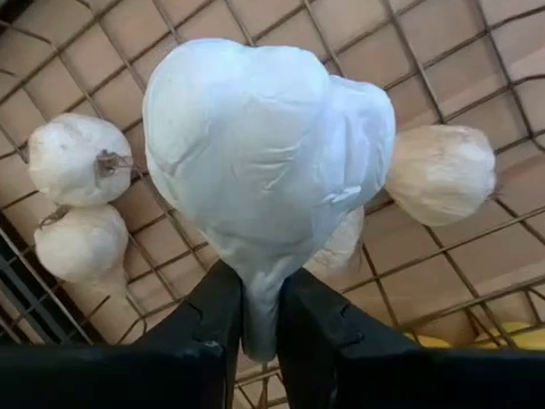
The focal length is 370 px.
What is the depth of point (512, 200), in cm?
17.6
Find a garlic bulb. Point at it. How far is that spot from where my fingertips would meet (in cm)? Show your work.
Where the fingertips would meet: at (257, 272), depth ~ 11.0 cm
Garlic bulb: at (254, 160), depth ~ 7.5 cm
Ahead = object depth - fingertip depth = 7.5 - 11.0 = -3.5 cm
Right of the fingertips ~ -0.4 cm
Down from the fingertips ~ -2.9 cm
Distance = sqrt(ahead**2 + right**2 + down**2) = sqrt((-3.5)**2 + (-0.4)**2 + (-2.9)**2) = 4.6 cm
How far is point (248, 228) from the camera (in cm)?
8.1
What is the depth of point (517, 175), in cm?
17.2
